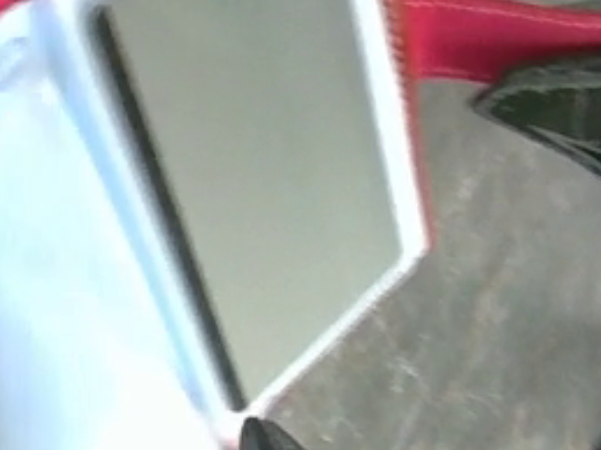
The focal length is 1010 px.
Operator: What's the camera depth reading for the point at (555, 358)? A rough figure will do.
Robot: 37 centimetres
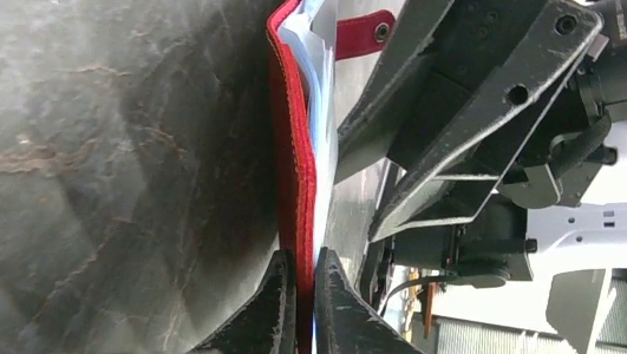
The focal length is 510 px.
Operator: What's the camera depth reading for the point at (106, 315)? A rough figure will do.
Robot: 11 centimetres
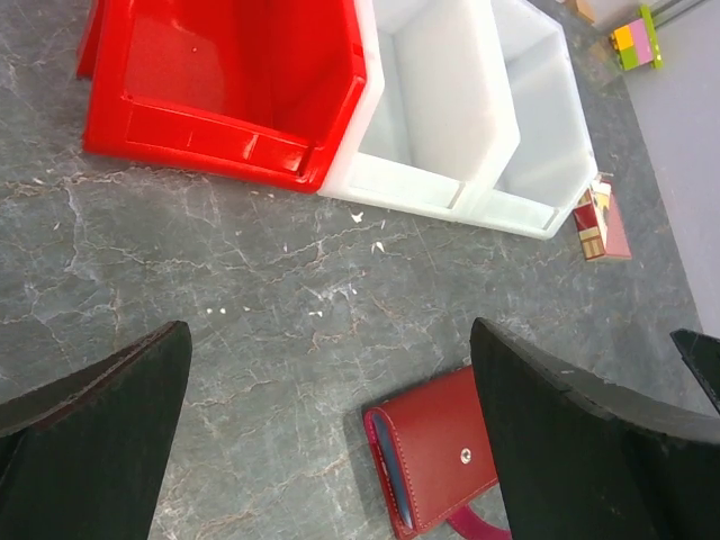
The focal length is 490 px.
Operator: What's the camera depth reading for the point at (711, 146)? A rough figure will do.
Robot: 72 centimetres
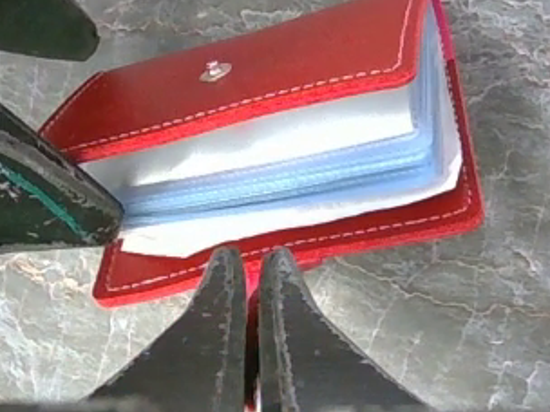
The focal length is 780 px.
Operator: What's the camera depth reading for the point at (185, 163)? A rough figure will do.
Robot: 19 centimetres
